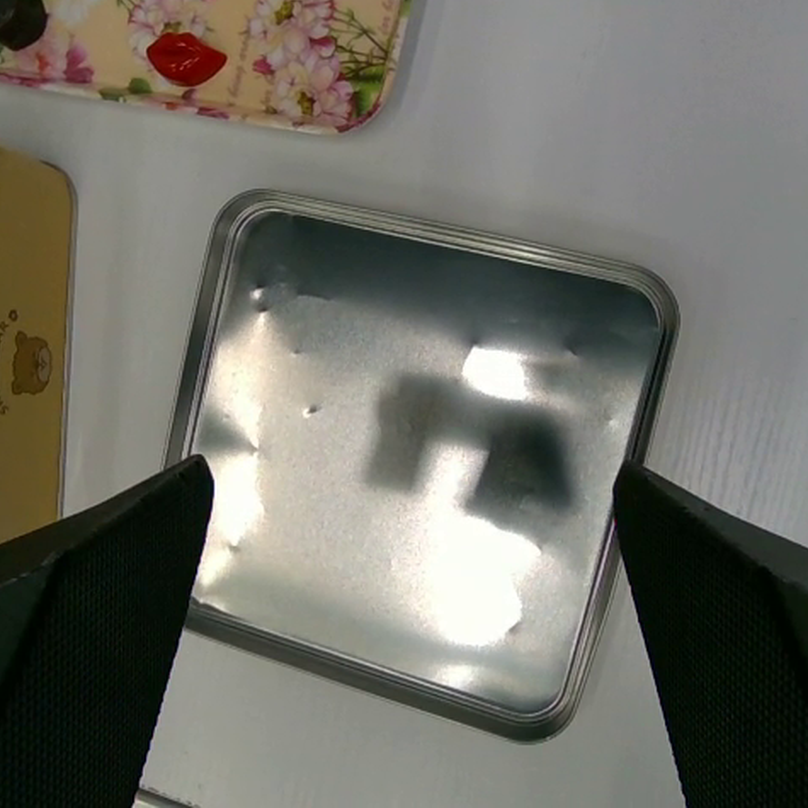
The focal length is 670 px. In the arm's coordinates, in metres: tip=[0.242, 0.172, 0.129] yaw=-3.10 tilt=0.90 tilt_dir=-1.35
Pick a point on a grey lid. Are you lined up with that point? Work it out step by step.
Grey lid: pixel (421, 451)
Going straight down, the gripper lands at: (478, 446)
Error right in the picture ≈ -0.023 m
Error up in the picture ≈ -0.002 m
Picture right, in the arm's axes = (cos(yaw), sin(yaw)) = (cos(-3.10), sin(-3.10)) = (-0.999, -0.042)
Picture up, in the arm's axes = (-sin(yaw), cos(yaw)) = (0.042, -0.999)
Move = error right × picture right + error up × picture up = -0.023 × (-0.999, -0.042) + (-0.002) × (0.042, -0.999) = (0.023, 0.003) m
Goal = tip + move = (0.242, 0.172) + (0.023, 0.003) = (0.265, 0.175) m
Length of the move = √(0.023² + 0.003²) = 0.023 m
Lined up (within 0.02 m)? 0.023 ≥ 0.02, so no
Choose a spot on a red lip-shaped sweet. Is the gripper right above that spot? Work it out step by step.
Red lip-shaped sweet: pixel (186, 56)
Going straight down, the gripper lands at: (478, 446)
Error right in the picture ≈ -0.117 m
Error up in the picture ≈ 0.157 m
Picture right, in the arm's axes = (cos(yaw), sin(yaw)) = (cos(-3.10), sin(-3.10)) = (-0.999, -0.042)
Picture up, in the arm's axes = (-sin(yaw), cos(yaw)) = (0.042, -0.999)
Move = error right × picture right + error up × picture up = -0.117 × (-0.999, -0.042) + 0.157 × (0.042, -0.999) = (0.123, -0.152) m
Goal = tip + move = (0.242, 0.172) + (0.123, -0.152) = (0.365, 0.020) m
Length of the move = √(0.123² + (-0.152)²) = 0.196 m
Lined up (within 0.02 m)? 0.196 ≥ 0.02, so no
